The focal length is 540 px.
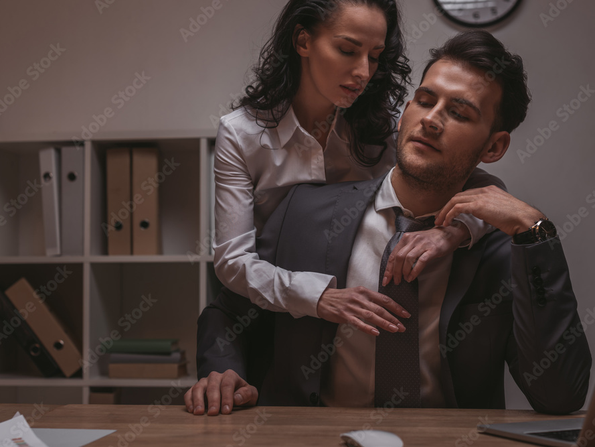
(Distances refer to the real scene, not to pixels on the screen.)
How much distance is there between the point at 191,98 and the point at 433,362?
65.4 inches

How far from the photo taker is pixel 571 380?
113 cm

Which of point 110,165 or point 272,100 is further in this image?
point 110,165

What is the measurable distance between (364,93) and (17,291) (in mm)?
1569

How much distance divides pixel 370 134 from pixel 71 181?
4.08 feet

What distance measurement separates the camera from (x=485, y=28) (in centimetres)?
234

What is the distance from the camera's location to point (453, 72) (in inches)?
55.3

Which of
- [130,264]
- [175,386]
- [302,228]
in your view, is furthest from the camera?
[130,264]

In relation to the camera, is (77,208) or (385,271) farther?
(77,208)

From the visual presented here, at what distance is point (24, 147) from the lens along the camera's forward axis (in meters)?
2.27

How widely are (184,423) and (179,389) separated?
53.7 inches

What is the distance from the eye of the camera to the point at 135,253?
2177 mm

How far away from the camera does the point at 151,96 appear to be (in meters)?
2.44

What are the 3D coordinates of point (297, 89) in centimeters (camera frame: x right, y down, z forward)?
(0, -43, 172)

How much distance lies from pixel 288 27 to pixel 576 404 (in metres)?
1.29

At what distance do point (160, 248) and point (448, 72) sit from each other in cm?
137

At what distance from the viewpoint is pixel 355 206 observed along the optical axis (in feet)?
4.72

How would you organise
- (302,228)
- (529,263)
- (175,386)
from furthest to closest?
(175,386) → (302,228) → (529,263)

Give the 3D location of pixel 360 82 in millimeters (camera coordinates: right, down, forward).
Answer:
(181, -404, 1545)

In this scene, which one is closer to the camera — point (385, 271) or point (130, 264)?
point (385, 271)

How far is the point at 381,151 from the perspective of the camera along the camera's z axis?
1674 millimetres

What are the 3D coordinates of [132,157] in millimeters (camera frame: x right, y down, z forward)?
(-672, -268, 2175)

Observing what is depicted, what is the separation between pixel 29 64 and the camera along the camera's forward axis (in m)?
2.50
